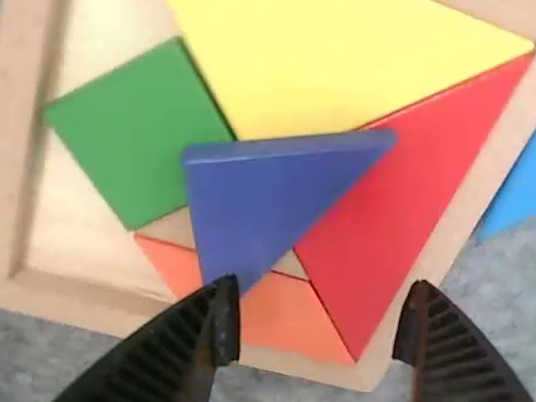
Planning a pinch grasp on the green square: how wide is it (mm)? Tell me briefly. The breadth of the green square is about 37 mm.
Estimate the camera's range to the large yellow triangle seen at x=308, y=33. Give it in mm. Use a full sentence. From the viewpoint of this photo, the large yellow triangle seen at x=308, y=33 is 124 mm away.
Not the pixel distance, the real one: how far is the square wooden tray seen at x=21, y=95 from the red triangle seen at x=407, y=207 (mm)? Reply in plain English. Straight-line distance, the square wooden tray to the red triangle seen at x=407, y=207: 98 mm.
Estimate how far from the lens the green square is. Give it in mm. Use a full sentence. The distance from the camera to the green square is 134 mm.
